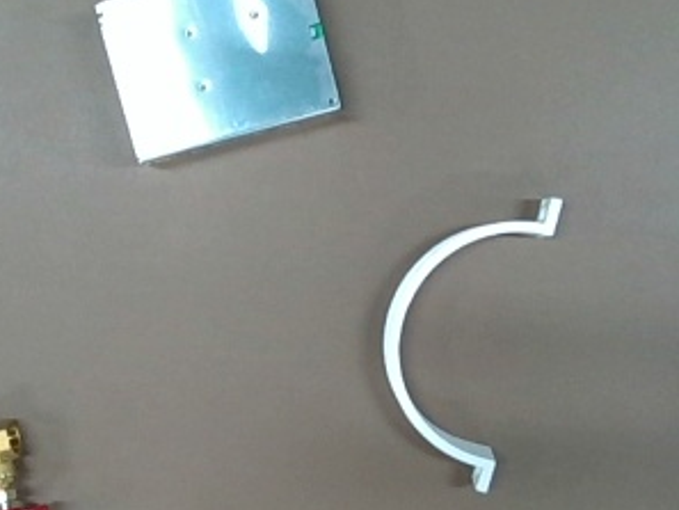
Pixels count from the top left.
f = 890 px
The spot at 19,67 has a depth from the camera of 58 cm.
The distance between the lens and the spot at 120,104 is 58 cm.
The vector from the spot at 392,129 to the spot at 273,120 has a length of 9 cm.
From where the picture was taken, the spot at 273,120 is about 55 cm away.
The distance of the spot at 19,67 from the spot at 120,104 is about 7 cm.
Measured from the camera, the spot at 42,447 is 59 cm away.
